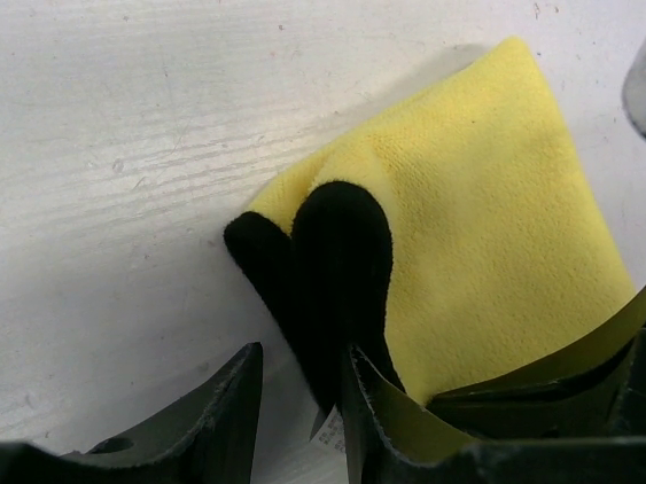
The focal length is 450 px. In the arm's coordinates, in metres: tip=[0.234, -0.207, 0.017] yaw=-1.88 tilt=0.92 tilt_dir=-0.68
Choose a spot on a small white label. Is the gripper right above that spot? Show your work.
Small white label: at (331, 436)
Spot straight below the gripper: (294, 347)
Offset right in the image ~ 0.016 m
Offset up in the image ~ -0.035 m
Image right, in the arm's axes = (cos(yaw), sin(yaw)) = (cos(-1.88), sin(-1.88)) = (-0.304, -0.953)
Image up, in the arm's axes = (-sin(yaw), cos(yaw)) = (0.953, -0.304)
Move = offset right * image right + offset up * image up = 0.016 * (-0.304, -0.953) + (-0.035) * (0.953, -0.304) = (-0.038, -0.005) m
Goal = tip + move = (0.234, -0.207) + (-0.038, -0.005) = (0.196, -0.212) m
Length of the move = sqrt((-0.038)**2 + (-0.005)**2) = 0.038 m
Lined up (within 0.02 m)? 0.038 >= 0.02, so no
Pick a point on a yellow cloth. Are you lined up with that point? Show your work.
Yellow cloth: at (508, 270)
Spot straight below the gripper: (294, 347)
Offset right in the image ~ 0.092 m
Offset up in the image ~ 0.027 m
Image right, in the arm's axes = (cos(yaw), sin(yaw)) = (cos(-1.88), sin(-1.88)) = (-0.304, -0.953)
Image up, in the arm's axes = (-sin(yaw), cos(yaw)) = (0.953, -0.304)
Move = offset right * image right + offset up * image up = 0.092 * (-0.304, -0.953) + 0.027 * (0.953, -0.304) = (-0.002, -0.096) m
Goal = tip + move = (0.234, -0.207) + (-0.002, -0.096) = (0.232, -0.303) m
Length of the move = sqrt((-0.002)**2 + (-0.096)**2) = 0.096 m
Lined up (within 0.02 m)? 0.096 >= 0.02, so no
